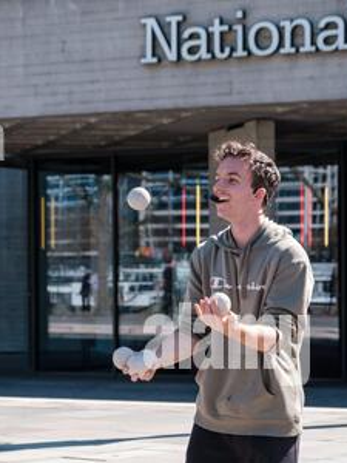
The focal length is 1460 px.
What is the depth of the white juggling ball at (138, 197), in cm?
656.6
